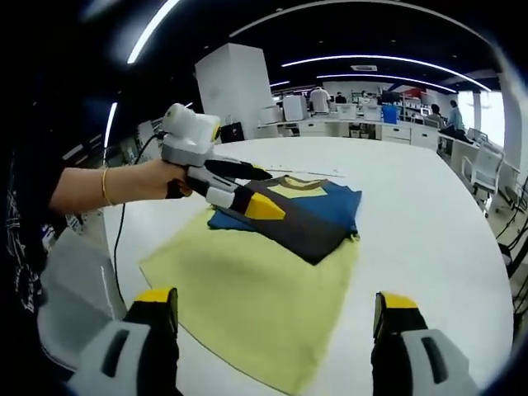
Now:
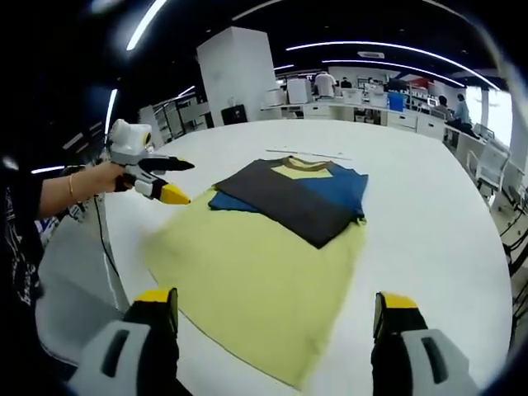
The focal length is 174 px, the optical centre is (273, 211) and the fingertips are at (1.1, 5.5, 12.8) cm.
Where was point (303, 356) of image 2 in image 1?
[300, 366]
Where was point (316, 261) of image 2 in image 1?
[311, 277]
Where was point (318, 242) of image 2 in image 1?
[313, 259]
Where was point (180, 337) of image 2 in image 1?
[180, 339]
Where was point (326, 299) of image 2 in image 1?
[322, 312]
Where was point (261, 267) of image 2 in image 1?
[259, 284]
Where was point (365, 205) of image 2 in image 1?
[358, 220]
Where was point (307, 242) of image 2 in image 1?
[302, 260]
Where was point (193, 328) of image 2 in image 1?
[193, 341]
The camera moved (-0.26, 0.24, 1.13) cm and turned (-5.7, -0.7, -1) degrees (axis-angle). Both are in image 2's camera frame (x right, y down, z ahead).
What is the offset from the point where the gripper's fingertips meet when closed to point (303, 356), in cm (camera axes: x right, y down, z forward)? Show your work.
In image 1: (300, 366)
Lens distortion: too large to triangulate
Depth by eye: about 12.2 cm
Right of the camera: about 2.9 cm
Down from the camera: about 13.9 cm
From the fingertips = (right, down, depth) - fingertips = (2.9, 13.9, 12.2) - (1.1, 5.5, 12.8) = (1.8, 8.4, -0.6) cm
Between the fingers? no
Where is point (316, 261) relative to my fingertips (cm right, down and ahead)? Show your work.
In image 1: (311, 277)
Lens distortion: small
Corrected for the turn = (311, 277) rotated by (5.7, 0.7, 1) degrees = (311, 259)
Shift in x = 311 - 316 = -5 px, too small to triangulate
Depth by eye: about 21.2 cm
Right of the camera: about 5.5 cm
Down from the camera: about 6.3 cm
From the fingertips = (right, down, depth) - fingertips = (5.5, 6.3, 21.2) - (1.1, 5.5, 12.8) = (4.4, 0.8, 8.4) cm
Between the fingers? no
